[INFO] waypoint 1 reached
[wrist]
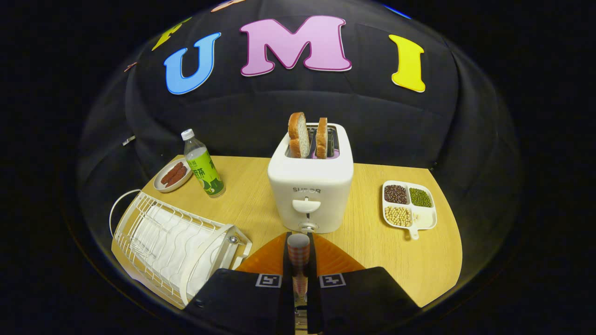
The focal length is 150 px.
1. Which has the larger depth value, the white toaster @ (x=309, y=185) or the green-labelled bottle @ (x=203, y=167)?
The green-labelled bottle is further away.
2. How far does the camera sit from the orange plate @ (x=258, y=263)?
It's roughly 8.4 centimetres from the lens.
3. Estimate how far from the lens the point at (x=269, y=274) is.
Somewhere near 7.2 centimetres.
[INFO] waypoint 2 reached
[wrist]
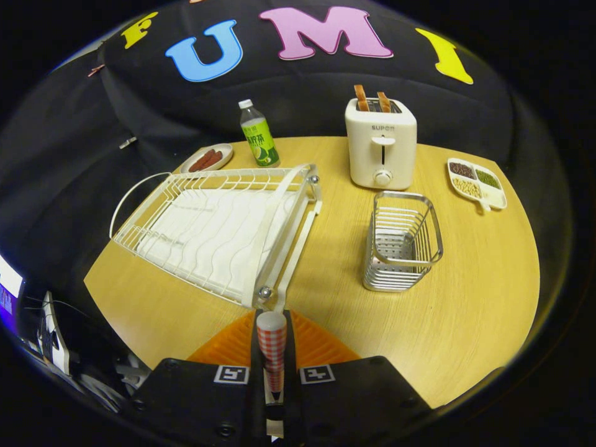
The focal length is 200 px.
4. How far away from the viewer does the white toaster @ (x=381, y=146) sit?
The depth is 28.4 centimetres.
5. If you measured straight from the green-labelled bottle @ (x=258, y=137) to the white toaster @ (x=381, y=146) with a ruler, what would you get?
Around 27.3 centimetres, point to point.
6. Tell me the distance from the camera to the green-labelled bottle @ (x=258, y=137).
Depth: 41.9 centimetres.
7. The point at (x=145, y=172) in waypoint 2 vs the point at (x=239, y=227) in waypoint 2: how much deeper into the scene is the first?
Roughly 46.4 centimetres farther from the camera.
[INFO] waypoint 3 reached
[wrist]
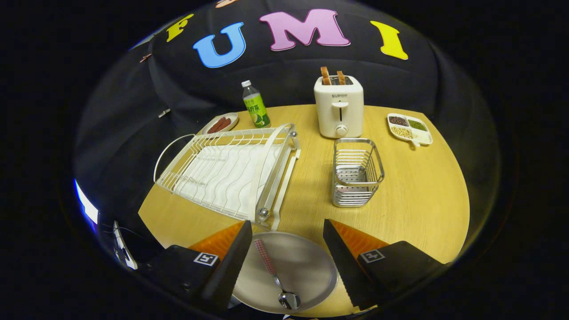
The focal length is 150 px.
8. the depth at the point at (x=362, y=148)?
It's 33.8 centimetres away.
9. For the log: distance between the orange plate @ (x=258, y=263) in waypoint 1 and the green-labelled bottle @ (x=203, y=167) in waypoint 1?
Best guess: 31.3 centimetres.
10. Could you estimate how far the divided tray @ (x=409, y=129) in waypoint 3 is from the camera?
Looks like 31.7 centimetres.
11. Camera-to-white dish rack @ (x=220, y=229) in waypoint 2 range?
Its depth is about 37.3 centimetres.
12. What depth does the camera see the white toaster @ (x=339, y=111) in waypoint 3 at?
The white toaster @ (x=339, y=111) in waypoint 3 sits about 30.5 centimetres away.
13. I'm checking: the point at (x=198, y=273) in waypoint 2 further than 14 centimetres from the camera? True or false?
true
